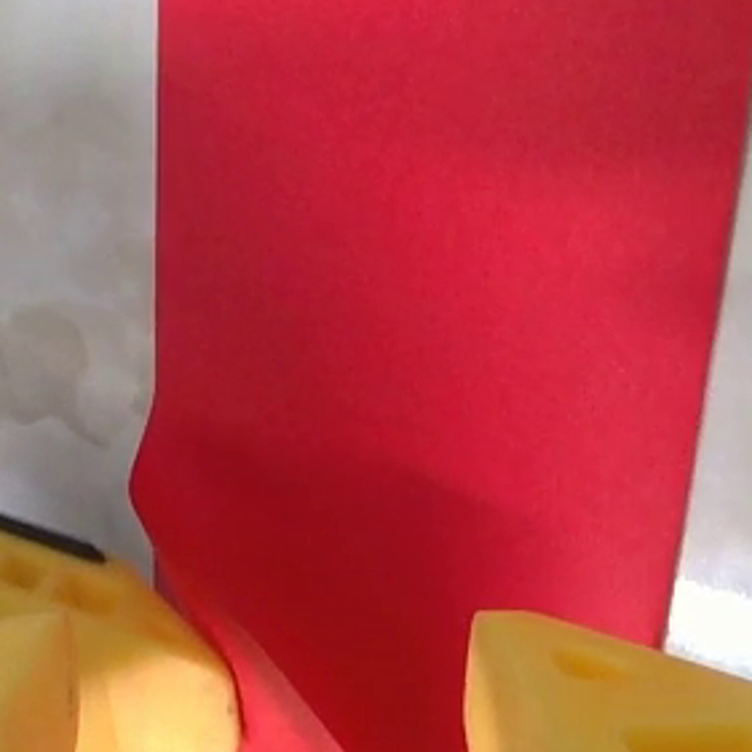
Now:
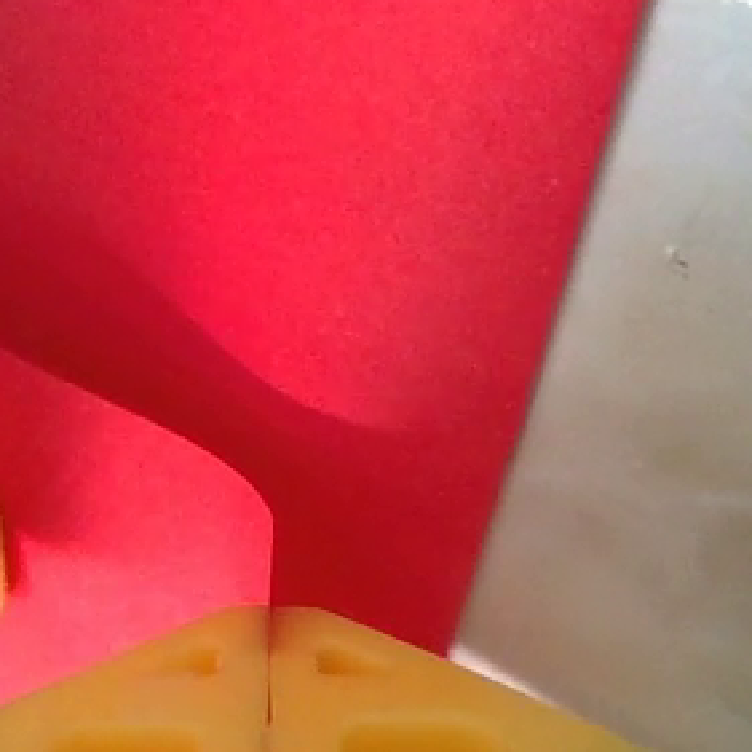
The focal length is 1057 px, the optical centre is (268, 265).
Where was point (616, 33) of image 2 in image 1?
[712, 277]
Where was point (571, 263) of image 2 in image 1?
[703, 422]
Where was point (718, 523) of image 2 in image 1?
out of view
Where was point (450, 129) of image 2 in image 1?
[611, 341]
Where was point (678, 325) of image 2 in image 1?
out of view
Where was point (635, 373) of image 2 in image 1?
out of view
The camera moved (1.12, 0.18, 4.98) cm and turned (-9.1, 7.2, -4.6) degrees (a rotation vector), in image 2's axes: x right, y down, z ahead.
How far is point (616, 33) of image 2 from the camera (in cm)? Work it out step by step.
Same point in image 1: (712, 277)
Lens distortion: small
Corrected for the turn = (712, 277) rotated by (9.1, -7.2, 4.6) degrees = (570, 140)
Disparity in y = 140 - 33 = 107 px
Pixels from centre = 140 - 265 = -125 px
Depth = (focal length · move down - pixels from centre · move ahead) / disparity = (1057 · 0.18 - (-125) · 4.98) / 107 = (190.26 - (-622.5)) / 107 = 812.76 / 107 = 7.6 cm
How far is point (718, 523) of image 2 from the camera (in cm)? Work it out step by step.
Same point in image 1: out of view, so can't triangulate
Estimated depth ≈ 7.9 cm
